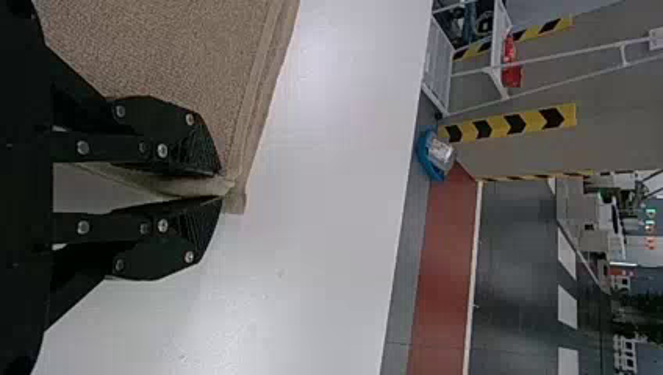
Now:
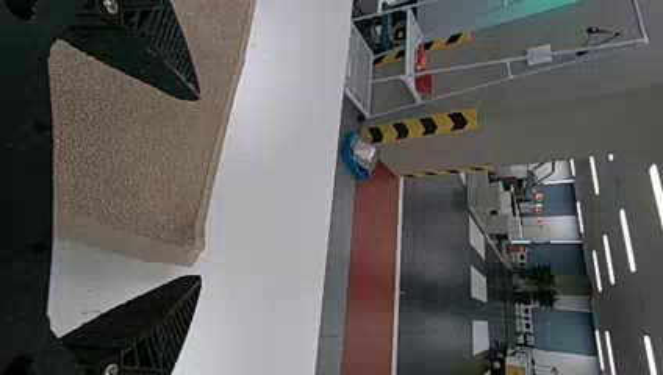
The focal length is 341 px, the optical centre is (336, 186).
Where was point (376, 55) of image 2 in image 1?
[456, 49]
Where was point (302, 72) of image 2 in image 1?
[377, 32]
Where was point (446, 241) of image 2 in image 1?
[529, 254]
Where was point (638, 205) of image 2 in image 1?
out of view
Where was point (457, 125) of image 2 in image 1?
[550, 123]
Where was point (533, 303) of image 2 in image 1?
[639, 338]
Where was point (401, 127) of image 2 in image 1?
[482, 125]
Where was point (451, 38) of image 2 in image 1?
[546, 25]
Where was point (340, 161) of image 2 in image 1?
[414, 160]
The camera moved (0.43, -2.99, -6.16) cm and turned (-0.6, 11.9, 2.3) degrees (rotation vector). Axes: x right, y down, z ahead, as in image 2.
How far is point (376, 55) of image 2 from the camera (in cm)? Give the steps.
In image 1: (456, 49)
Lens distortion: small
Without the rotation = (456, 49) rotated by (0.6, -11.9, -2.3) degrees = (376, 48)
Disparity in y = 48 − 55 = -7 px, too small to triangulate
Estimated depth ≈ 263.0 cm
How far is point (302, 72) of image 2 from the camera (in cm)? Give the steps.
In image 1: (377, 32)
Lens distortion: small
Without the rotation = (377, 32) rotated by (0.6, -11.9, -2.3) degrees = (300, 28)
Disparity in y = 28 − 72 = -44 px
Pixels from centre = 28 − 186 = -158 px
Depth = (focal length × move down − pixels from centre × move ahead) ÷ disparity = (341 × (-2.99) − (-158) × (-6.16)) ÷ (-44) = (-1019.59 − 973.28) ÷ (-44) = -1992.87 ÷ (-44) = 45.3 cm
